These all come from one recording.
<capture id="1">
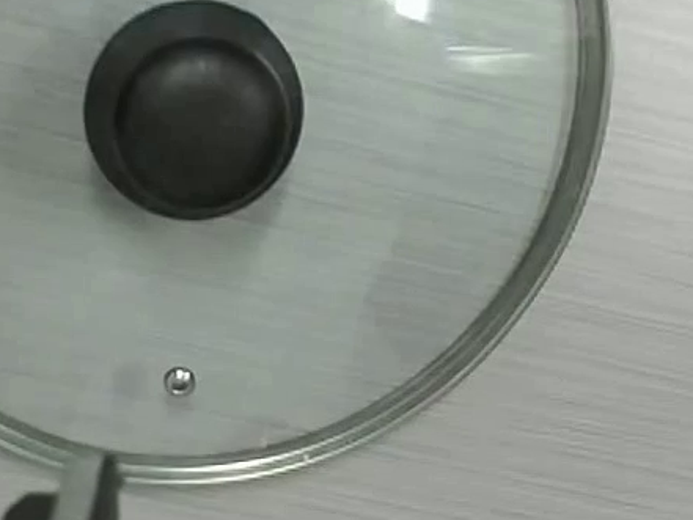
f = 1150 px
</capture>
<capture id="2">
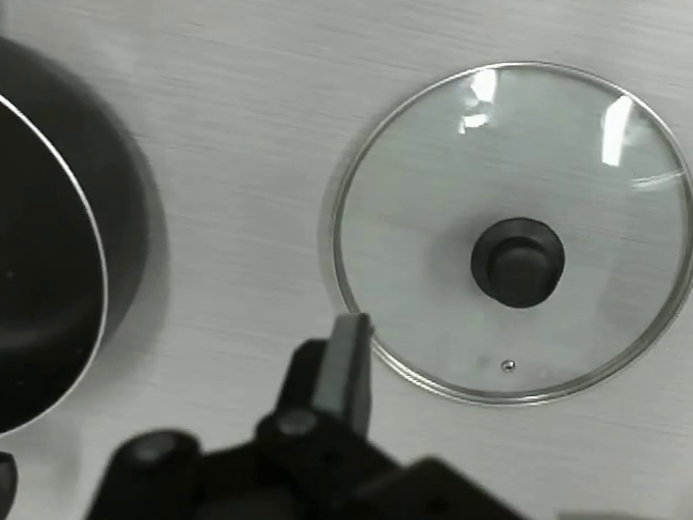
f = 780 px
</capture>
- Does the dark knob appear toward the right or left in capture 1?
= left
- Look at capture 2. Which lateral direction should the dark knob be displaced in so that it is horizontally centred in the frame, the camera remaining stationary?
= left
